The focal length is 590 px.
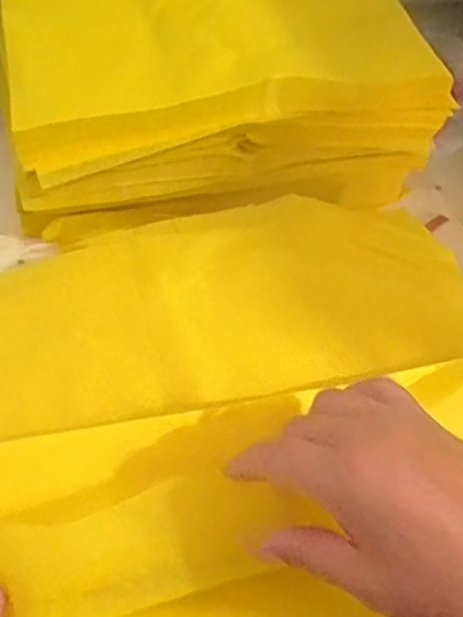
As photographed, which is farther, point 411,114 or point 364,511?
point 411,114

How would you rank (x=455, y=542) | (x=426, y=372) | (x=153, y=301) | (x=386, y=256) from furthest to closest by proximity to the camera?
(x=386, y=256) → (x=153, y=301) → (x=426, y=372) → (x=455, y=542)

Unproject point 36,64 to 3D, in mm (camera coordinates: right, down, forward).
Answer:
(-152, -190, 463)

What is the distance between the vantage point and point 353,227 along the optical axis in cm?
47.5

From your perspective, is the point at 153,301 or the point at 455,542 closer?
the point at 455,542

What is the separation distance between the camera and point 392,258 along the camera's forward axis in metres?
0.444

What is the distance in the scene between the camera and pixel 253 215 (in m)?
0.465

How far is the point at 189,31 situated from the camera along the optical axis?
0.507m

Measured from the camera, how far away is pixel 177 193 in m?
0.513

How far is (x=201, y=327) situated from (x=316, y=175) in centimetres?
22.2

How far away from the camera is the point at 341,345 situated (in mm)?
394

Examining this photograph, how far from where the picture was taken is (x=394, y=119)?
20.12 inches

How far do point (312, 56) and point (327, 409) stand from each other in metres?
0.332

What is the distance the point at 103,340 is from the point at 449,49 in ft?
1.953

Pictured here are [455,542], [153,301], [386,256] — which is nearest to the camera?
[455,542]

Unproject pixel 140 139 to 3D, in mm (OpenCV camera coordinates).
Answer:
(-69, -127, 447)

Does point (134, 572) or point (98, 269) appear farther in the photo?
point (98, 269)

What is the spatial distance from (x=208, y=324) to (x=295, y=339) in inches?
2.30

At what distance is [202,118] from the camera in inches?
17.69

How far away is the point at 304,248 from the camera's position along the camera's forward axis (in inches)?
17.43

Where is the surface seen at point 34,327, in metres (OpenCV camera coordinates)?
(-0.130, 0.012, 0.386)

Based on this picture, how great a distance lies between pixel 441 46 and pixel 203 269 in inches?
19.88

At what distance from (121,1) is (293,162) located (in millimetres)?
207
